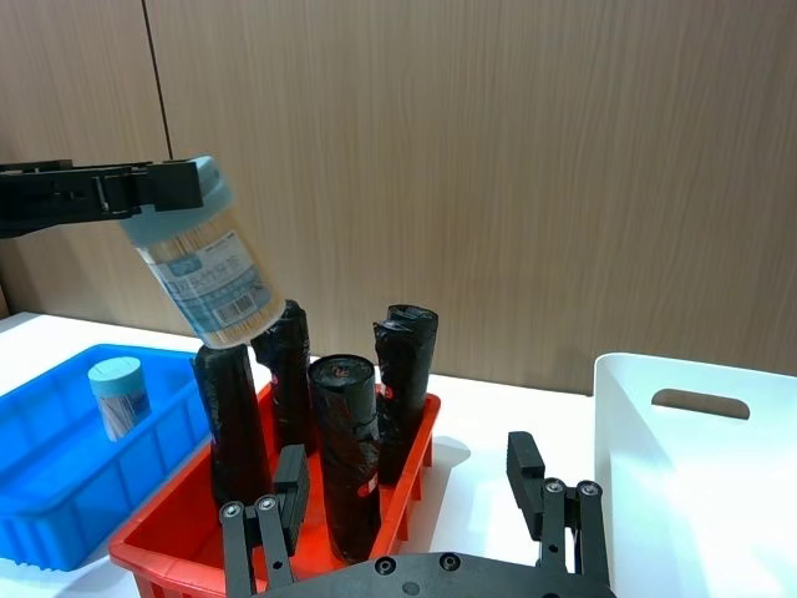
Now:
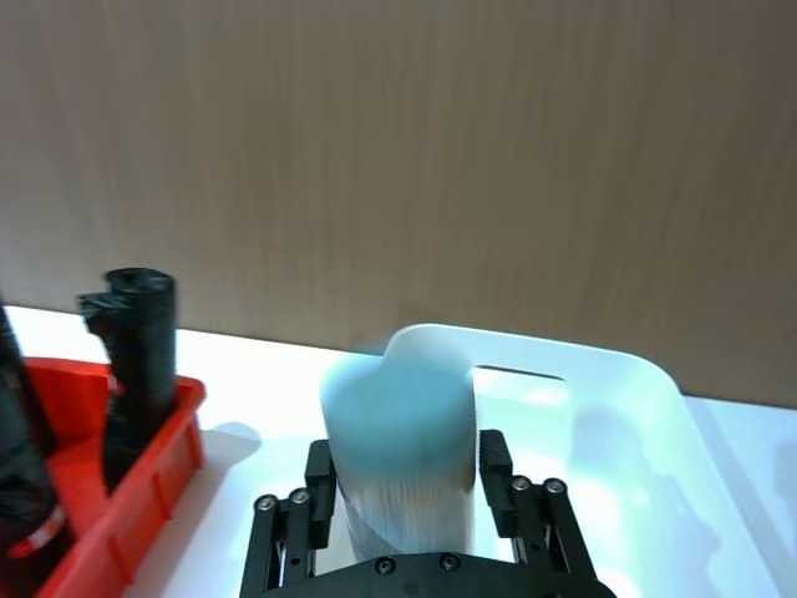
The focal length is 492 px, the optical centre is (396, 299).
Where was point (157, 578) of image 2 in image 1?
[421, 540]
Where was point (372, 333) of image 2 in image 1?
[544, 369]
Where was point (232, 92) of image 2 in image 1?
[446, 179]
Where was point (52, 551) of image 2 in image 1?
[375, 497]
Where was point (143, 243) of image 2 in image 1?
[358, 295]
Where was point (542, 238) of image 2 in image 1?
[704, 287]
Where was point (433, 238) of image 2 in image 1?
[605, 288]
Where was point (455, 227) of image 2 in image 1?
[625, 279]
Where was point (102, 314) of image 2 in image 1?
[388, 335]
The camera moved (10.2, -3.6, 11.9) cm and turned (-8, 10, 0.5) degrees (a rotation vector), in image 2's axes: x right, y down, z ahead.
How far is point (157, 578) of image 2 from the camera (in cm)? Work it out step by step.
In image 1: (421, 540)
Lens distortion: small
Corrected for the turn = (421, 540) rotated by (8, -10, -0.5) degrees = (337, 461)
Parallax in x = 337 - 157 = 180 px
Pixels from centre = 337 - 396 = -59 px
Depth = (focal length * move right - pixels from centre * move ahead) / parallax = (492 * 10.2 - (-59) * 11.9) / 180 = (5018.4 - (-702.1)) / 180 = 5720.5 / 180 = 31.8 cm
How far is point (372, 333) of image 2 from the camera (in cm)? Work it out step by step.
In image 1: (544, 369)
Lens distortion: small
Corrected for the turn = (544, 369) rotated by (8, -10, -0.5) degrees = (453, 298)
Parallax in x = 453 - 372 = 81 px
Pixels from centre = 453 - 396 = 57 px
Depth = (focal length * move right - pixels from centre * move ahead) / parallax = (492 * 10.2 - 57 * 11.9) / 81 = (5018.4 - 678.3) / 81 = 4340.1 / 81 = 53.6 cm
